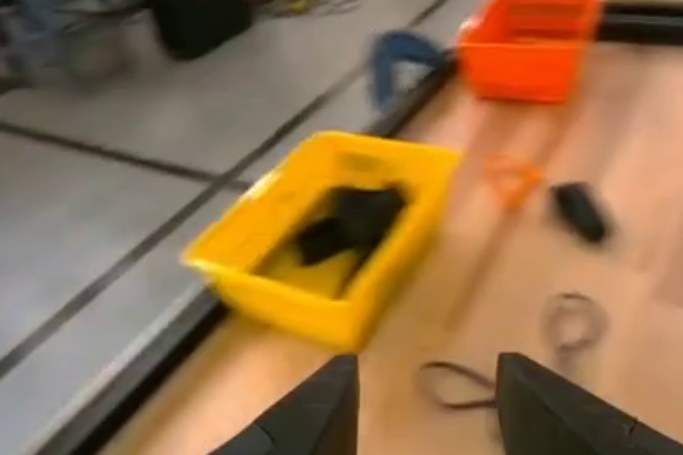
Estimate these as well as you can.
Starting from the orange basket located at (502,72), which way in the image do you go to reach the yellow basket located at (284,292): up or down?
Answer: down
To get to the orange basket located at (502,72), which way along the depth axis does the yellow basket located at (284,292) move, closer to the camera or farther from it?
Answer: farther
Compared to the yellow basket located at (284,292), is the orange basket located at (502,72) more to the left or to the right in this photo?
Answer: right
